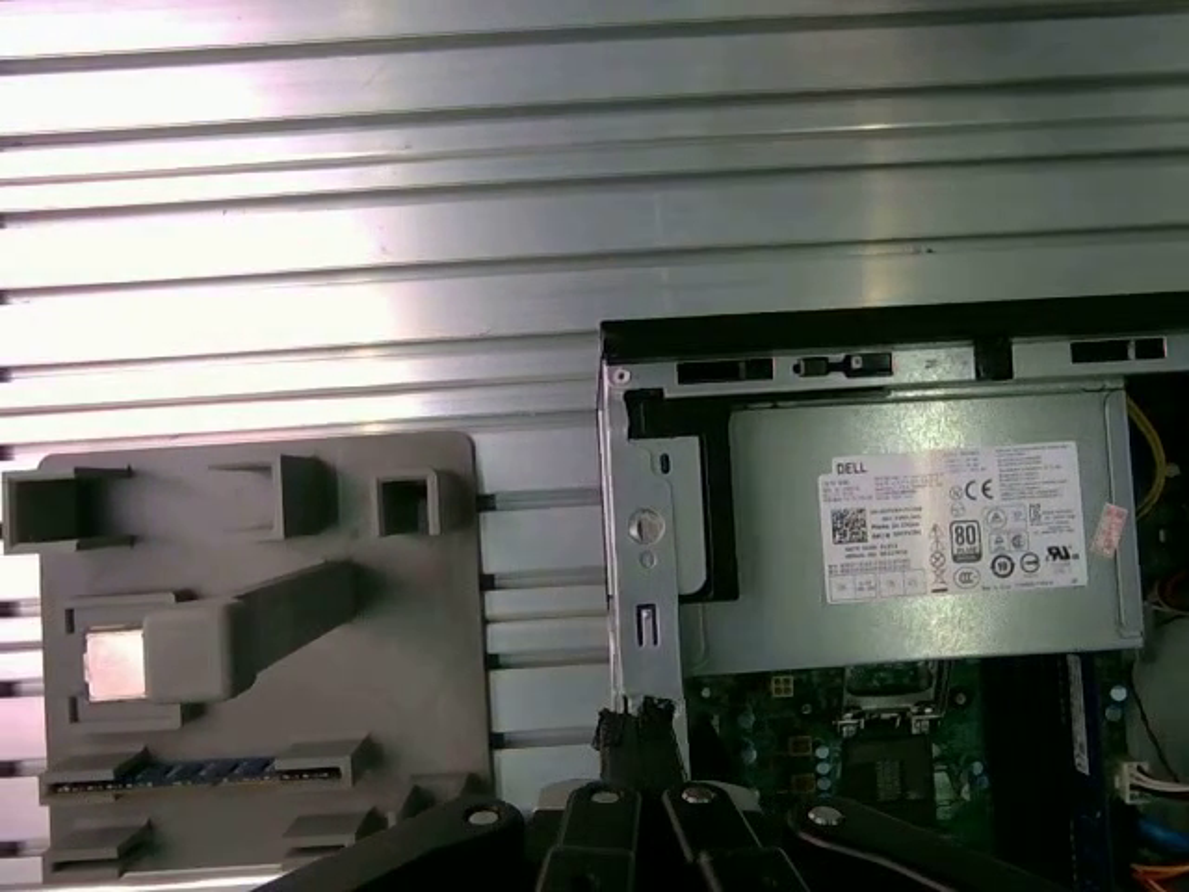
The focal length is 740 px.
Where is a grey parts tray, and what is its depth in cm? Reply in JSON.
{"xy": [262, 608], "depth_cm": 26.1}
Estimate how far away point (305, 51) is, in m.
0.381
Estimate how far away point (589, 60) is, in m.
0.382
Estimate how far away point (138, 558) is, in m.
0.366
